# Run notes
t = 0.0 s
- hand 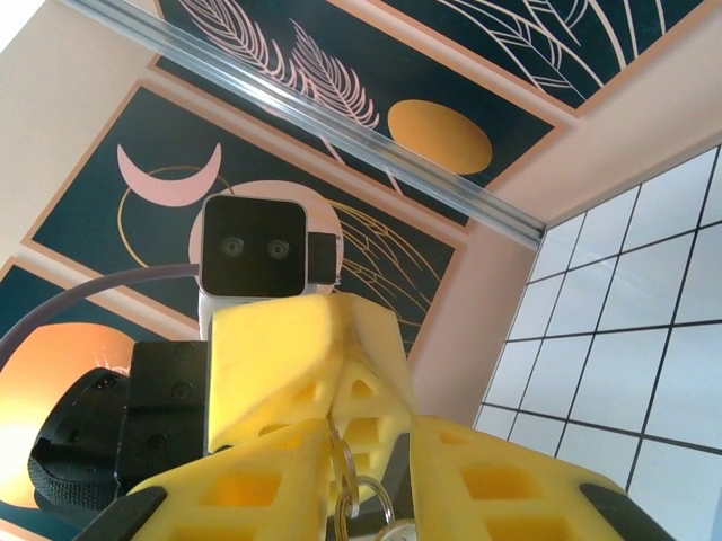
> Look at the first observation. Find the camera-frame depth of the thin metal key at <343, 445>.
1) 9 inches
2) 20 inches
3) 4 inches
3) 4 inches
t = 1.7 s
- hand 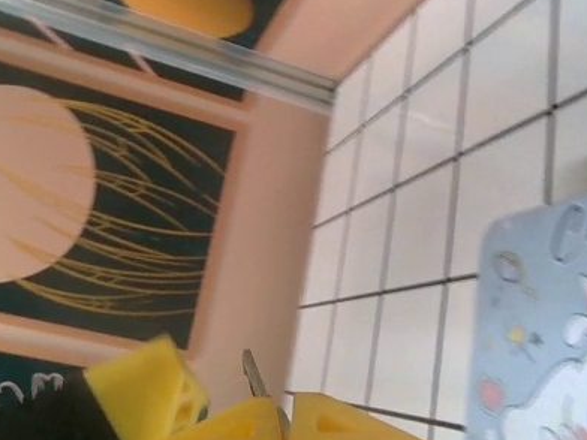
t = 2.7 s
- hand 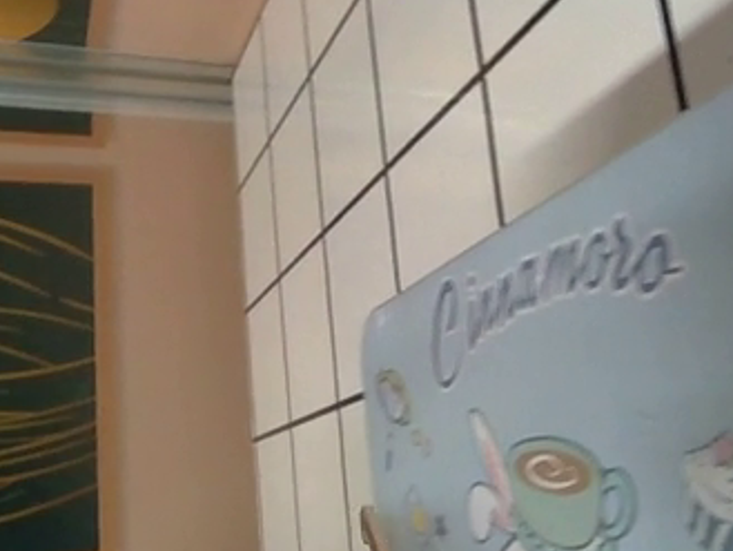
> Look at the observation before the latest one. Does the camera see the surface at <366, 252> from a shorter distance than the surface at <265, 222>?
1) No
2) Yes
2) Yes
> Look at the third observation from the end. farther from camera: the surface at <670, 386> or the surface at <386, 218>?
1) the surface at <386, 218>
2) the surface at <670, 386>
1) the surface at <386, 218>
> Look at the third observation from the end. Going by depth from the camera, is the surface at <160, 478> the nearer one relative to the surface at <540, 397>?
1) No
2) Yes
2) Yes
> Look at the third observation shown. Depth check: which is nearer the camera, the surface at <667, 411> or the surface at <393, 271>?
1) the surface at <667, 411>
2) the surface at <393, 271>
1) the surface at <667, 411>
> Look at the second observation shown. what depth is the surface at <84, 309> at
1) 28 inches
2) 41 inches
1) 28 inches
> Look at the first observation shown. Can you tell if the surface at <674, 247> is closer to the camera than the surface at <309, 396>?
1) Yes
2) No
2) No
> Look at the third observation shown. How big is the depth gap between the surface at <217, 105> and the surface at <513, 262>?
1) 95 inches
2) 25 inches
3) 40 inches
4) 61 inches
2) 25 inches
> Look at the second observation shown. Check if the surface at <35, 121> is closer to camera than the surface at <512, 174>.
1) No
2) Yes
1) No
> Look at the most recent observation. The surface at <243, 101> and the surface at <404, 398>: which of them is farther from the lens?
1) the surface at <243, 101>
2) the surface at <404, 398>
1) the surface at <243, 101>
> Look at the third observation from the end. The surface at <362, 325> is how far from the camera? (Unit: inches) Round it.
4 inches
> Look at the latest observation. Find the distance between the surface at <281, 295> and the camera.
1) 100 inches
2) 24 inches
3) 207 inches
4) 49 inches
2) 24 inches
